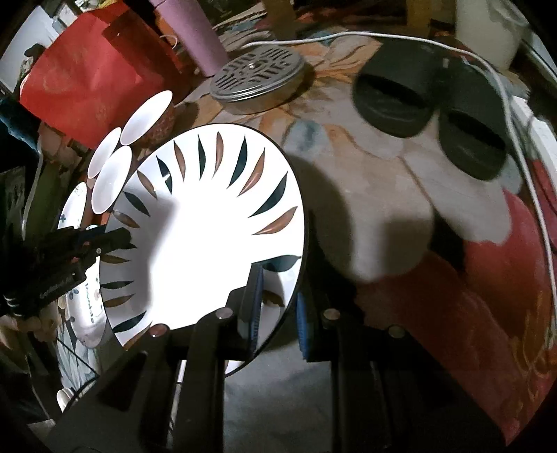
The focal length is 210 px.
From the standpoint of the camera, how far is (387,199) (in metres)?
0.168

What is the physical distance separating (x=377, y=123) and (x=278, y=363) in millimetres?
244

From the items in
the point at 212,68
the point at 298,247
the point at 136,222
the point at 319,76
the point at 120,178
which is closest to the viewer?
the point at 298,247

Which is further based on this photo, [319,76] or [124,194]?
[319,76]

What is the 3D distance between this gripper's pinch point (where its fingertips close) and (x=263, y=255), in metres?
0.018

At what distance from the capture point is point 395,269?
0.149 meters

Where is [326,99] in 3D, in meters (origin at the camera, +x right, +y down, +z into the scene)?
(0.062, -0.150, 0.226)

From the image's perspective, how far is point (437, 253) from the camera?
14.0 cm

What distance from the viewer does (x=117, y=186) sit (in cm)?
27.3

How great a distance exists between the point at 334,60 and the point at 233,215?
288 mm

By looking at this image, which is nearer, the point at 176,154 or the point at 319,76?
the point at 176,154

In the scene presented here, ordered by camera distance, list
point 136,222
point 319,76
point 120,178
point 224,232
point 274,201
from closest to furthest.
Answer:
point 274,201 → point 224,232 → point 136,222 → point 319,76 → point 120,178

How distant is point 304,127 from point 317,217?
10.8 centimetres

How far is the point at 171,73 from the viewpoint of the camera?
0.282 meters

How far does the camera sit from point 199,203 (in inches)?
6.98

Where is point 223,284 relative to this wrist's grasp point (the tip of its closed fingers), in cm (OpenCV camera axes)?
(-3.8, 0.8, 1.6)

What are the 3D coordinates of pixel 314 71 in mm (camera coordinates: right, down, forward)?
(58, -220, 253)

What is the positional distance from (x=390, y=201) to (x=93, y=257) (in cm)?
26.3

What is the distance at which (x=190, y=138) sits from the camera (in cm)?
17.0

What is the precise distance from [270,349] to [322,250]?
0.095 meters

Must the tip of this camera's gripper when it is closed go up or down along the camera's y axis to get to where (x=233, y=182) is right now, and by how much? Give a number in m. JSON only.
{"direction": "up", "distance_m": 0.067}

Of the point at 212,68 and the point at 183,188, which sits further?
the point at 212,68

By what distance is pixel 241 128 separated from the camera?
14.8 centimetres

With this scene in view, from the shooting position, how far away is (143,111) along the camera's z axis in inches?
11.35

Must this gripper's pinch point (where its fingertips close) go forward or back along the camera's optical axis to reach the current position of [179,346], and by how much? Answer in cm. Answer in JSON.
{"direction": "back", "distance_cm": 6.6}

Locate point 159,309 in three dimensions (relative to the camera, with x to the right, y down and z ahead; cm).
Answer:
(-10.0, 7.6, 15.5)

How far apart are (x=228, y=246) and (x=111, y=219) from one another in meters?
0.131
